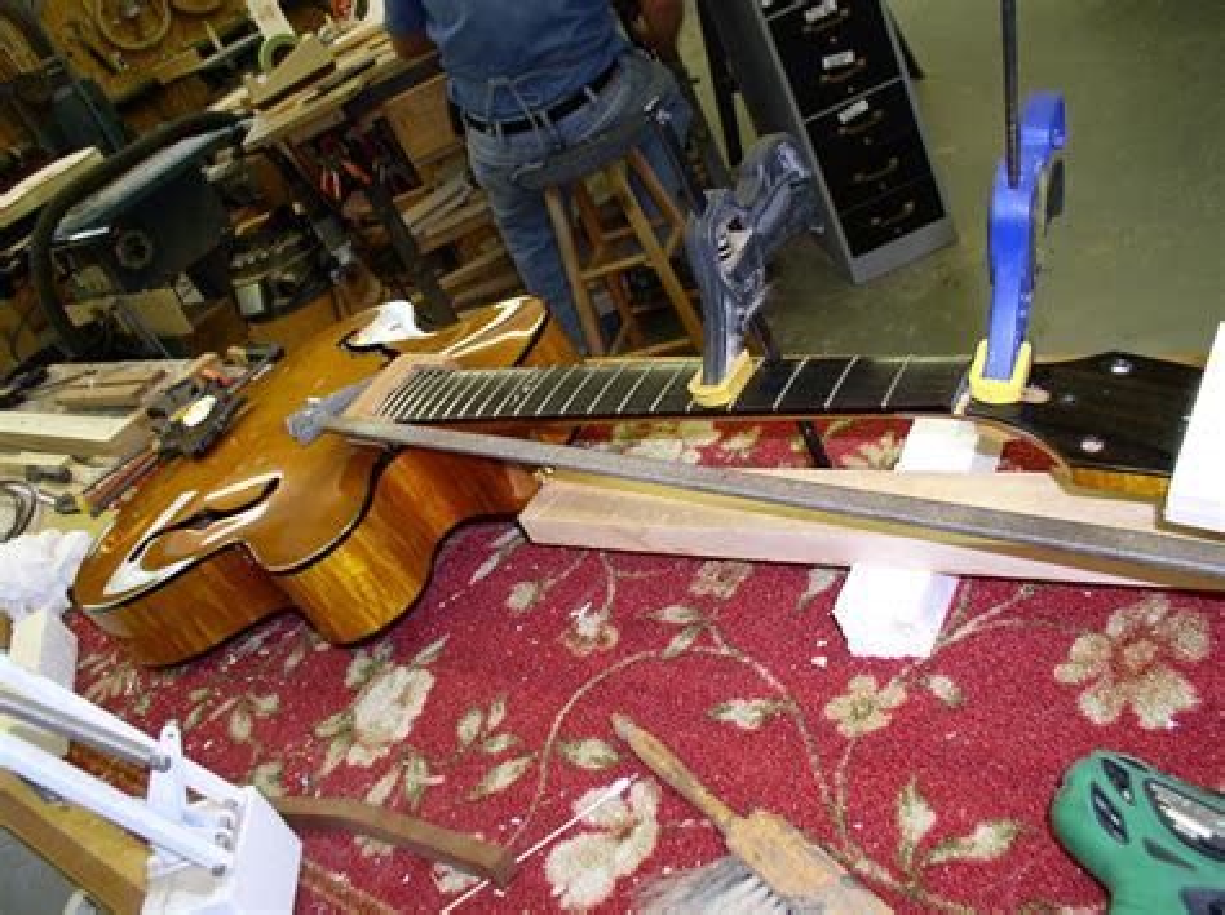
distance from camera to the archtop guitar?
Roughly 105.1 cm from the viewpoint.
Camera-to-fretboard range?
Estimated at 90.9 cm.
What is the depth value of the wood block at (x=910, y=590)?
Estimated at 83.7 cm.
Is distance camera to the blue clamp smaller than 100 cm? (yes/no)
yes
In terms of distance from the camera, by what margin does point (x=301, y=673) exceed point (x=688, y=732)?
Around 23.5 cm deeper.
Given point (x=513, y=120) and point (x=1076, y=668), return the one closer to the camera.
It looks like point (x=1076, y=668) is nearer.
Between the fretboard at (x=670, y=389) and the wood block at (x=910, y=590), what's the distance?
Close to 21.7 cm.
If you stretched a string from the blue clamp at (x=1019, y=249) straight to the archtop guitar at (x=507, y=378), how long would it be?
That's roughly 45.3 cm.
